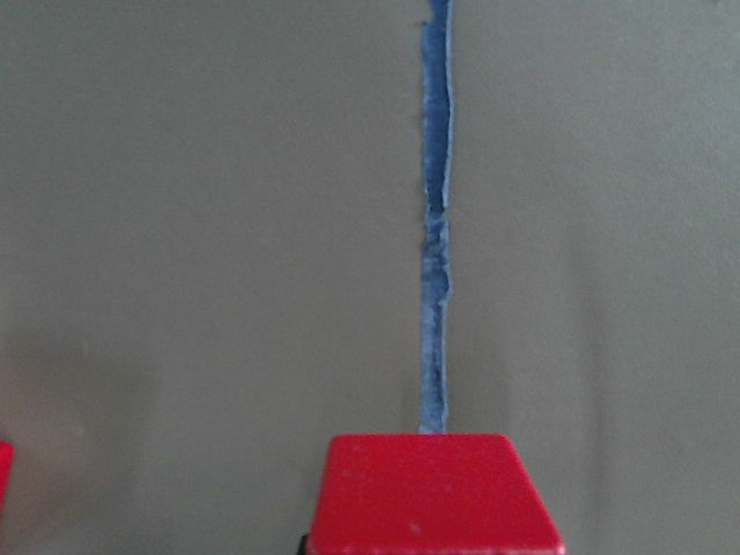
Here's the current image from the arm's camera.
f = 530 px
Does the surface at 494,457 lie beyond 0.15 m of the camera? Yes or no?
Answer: No.
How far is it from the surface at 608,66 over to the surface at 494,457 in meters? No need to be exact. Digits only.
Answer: 0.12
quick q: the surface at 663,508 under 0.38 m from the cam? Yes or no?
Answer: Yes.
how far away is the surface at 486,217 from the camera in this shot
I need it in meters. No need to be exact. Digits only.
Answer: 0.16
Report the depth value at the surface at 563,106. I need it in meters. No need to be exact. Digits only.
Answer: 0.16
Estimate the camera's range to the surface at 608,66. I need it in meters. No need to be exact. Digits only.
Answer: 0.16
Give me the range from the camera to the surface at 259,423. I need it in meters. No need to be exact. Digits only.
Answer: 0.17
